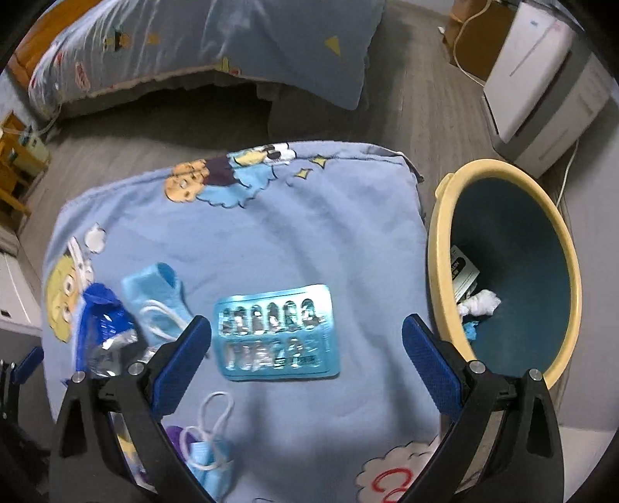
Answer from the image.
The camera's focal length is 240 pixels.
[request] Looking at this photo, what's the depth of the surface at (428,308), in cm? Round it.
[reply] About 17 centimeters.
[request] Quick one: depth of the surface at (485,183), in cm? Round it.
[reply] About 20 centimeters.
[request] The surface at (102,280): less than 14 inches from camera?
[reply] Yes.
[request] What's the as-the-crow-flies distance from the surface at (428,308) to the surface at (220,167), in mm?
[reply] About 231 millimeters.
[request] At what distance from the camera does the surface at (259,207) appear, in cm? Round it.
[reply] About 20 centimeters.
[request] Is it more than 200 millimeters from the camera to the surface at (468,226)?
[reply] Yes.
